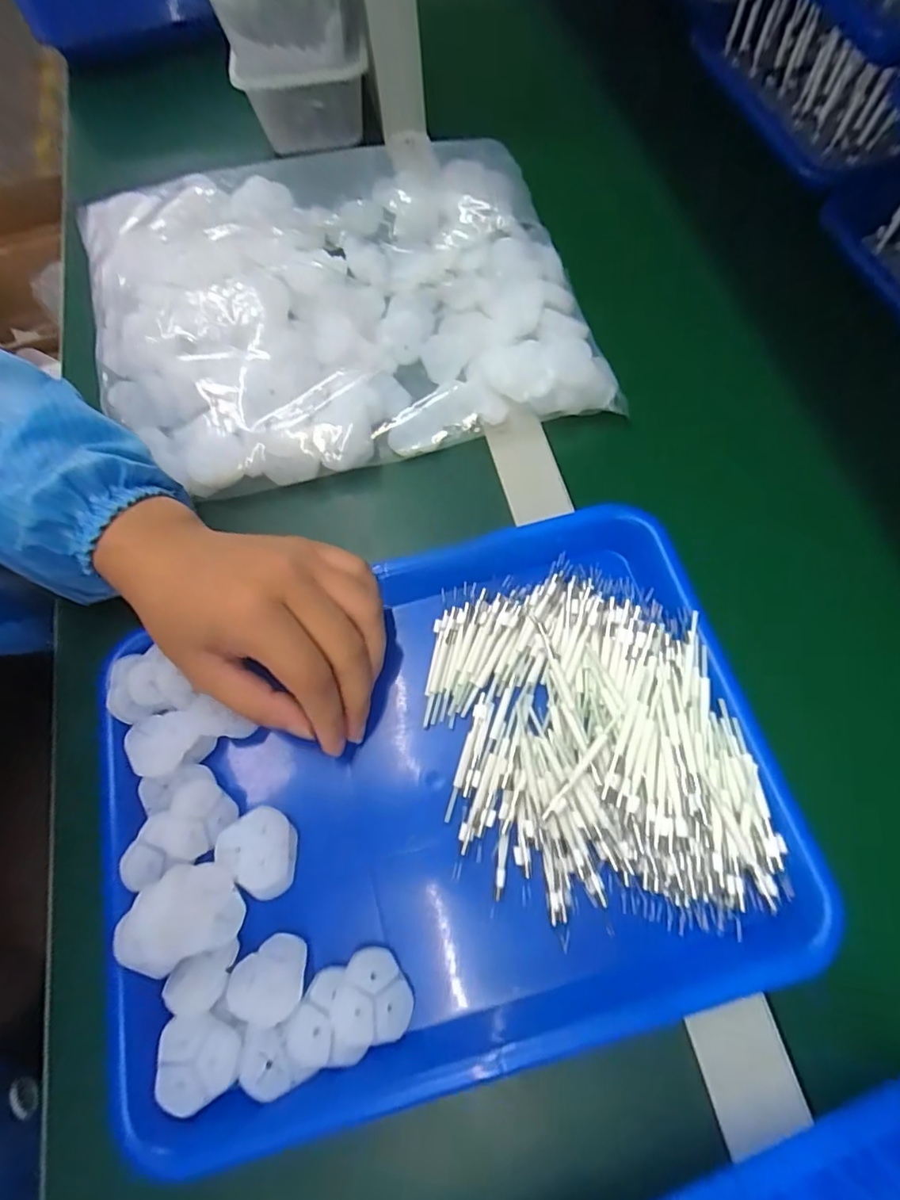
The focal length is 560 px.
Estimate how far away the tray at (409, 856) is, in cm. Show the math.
Opposite edges: (108, 1090), (823, 855)
Real span ≈ 39.0 cm
Span in pixels = √((823 - 108)² + (1090 - 855)²) = 753 px
Distance = focal length × real span / span in pixels = 560 × 39.0 / 753 = 29.0 cm
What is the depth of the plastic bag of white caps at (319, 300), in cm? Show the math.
Opposite edges: (96, 369), (564, 265)
Real span ≈ 35.1 cm
Span in pixels = √((564 - 96)² + (369 - 265)²) = 479 px
Distance = focal length × real span / span in pixels = 560 × 35.1 / 479 = 41.0 cm
